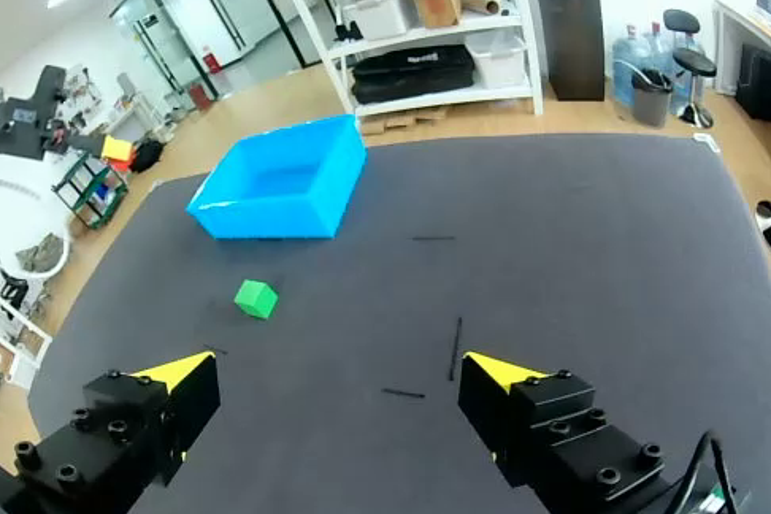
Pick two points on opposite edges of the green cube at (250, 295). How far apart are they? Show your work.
Actual span ≈ 4.5 cm
Edge pixels: (237, 289), (273, 307)
Span in the image = √((273 - 237)² + (307 - 289)²) = 40 px
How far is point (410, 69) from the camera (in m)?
1.71
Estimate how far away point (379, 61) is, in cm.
182.8
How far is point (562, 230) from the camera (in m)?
0.29
